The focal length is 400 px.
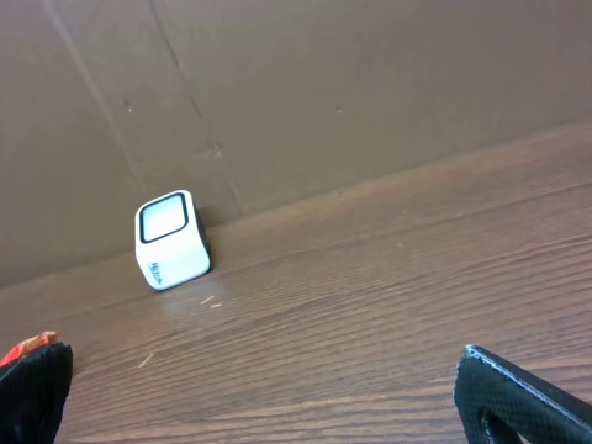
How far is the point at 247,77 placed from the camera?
0.568 m

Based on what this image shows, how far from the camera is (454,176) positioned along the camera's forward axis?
54.8 centimetres

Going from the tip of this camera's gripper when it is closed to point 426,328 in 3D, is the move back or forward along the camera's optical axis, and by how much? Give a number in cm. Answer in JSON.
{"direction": "forward", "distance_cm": 24.2}

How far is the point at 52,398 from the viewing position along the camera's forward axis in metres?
0.084

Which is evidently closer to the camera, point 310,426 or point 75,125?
point 310,426

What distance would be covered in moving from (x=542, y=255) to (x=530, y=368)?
12.6 centimetres

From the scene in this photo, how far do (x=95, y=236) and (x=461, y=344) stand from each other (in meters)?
0.632

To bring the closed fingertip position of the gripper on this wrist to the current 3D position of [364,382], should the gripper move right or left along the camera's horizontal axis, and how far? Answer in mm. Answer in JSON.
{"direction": "right", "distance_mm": 60}

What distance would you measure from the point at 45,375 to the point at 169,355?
35.2 cm

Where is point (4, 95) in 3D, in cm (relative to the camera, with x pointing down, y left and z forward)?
(-20.0, 46.0, 58.7)

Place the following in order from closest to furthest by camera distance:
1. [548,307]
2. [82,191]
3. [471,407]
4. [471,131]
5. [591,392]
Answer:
[471,407] < [591,392] < [548,307] < [471,131] < [82,191]

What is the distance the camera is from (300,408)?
0.304m

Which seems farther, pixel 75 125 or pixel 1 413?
pixel 75 125

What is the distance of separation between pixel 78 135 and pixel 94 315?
0.291 m

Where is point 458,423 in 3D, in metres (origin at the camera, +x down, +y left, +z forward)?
(0.127, -0.101, 0.260)

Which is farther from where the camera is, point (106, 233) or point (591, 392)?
point (106, 233)

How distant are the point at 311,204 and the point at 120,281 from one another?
32.2 centimetres

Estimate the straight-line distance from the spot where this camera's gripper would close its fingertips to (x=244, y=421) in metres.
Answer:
0.249

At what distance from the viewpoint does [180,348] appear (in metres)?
0.412

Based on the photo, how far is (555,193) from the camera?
0.444 meters

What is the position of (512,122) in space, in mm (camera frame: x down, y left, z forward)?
(-140, -302, 587)

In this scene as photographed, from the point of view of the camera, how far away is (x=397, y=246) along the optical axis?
1.481 ft

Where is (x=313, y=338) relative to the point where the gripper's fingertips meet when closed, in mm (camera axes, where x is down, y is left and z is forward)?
(71, -24, 271)

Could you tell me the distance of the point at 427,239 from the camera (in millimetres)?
444

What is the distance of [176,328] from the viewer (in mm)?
446

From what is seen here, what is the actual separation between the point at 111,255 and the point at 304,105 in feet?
1.442

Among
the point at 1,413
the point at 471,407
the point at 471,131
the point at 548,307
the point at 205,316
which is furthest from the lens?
the point at 471,131
